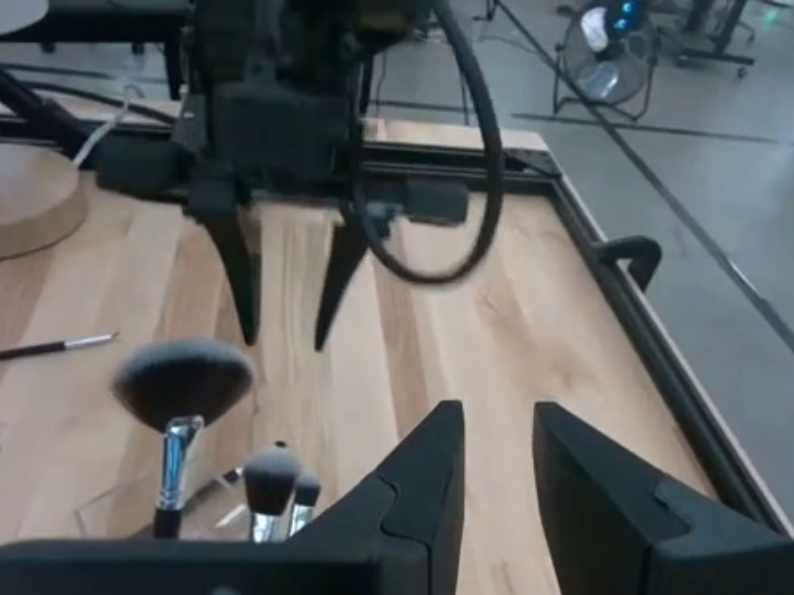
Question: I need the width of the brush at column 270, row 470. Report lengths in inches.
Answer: Something like 0.8in.

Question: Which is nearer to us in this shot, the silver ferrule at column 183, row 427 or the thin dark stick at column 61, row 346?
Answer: Closer: the silver ferrule

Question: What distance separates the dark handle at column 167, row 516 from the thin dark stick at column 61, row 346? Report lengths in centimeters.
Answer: 21.3cm or so.

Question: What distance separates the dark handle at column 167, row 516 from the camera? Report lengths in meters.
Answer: The depth is 0.267m.

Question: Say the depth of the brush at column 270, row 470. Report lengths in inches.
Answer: 9.8in from the camera.

